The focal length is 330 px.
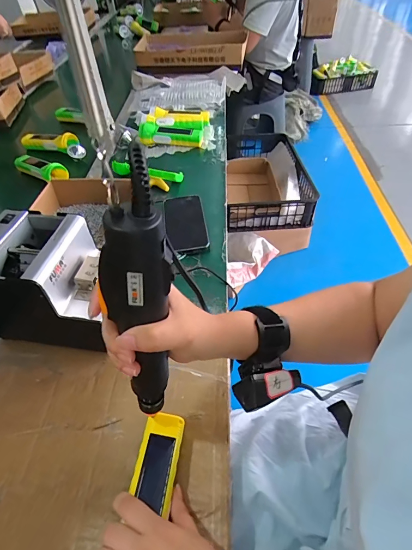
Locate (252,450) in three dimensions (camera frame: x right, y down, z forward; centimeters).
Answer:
(5.7, 21.6, 41.1)

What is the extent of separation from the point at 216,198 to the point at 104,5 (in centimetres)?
211.4

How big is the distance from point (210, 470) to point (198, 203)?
47.3 centimetres

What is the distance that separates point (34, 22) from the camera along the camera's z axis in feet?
5.677

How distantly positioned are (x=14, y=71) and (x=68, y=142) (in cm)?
39.5

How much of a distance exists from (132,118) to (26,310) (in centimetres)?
77.4

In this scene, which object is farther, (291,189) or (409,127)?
(409,127)

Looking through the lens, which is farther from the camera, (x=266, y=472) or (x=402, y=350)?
(x=266, y=472)

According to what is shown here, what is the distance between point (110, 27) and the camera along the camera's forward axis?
2.176m

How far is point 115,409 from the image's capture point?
0.411 meters

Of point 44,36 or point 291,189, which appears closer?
point 291,189

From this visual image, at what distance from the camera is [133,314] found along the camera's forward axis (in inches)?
9.90

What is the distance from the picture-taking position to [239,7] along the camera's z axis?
155.3cm

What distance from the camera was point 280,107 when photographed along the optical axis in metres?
1.722

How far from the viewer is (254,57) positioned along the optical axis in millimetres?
1468

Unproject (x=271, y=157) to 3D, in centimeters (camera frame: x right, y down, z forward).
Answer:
(32.9, -58.9, 167.5)

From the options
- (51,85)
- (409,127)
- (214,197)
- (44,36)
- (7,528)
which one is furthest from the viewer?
(409,127)

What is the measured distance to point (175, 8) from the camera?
1.695m

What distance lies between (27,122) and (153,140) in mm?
648

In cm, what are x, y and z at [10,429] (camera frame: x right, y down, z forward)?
(-23.5, 18.5, 40.1)

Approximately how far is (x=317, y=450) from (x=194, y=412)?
0.527 ft

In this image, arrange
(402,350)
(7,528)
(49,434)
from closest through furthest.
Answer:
(402,350) → (7,528) → (49,434)

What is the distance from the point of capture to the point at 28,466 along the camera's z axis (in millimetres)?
374
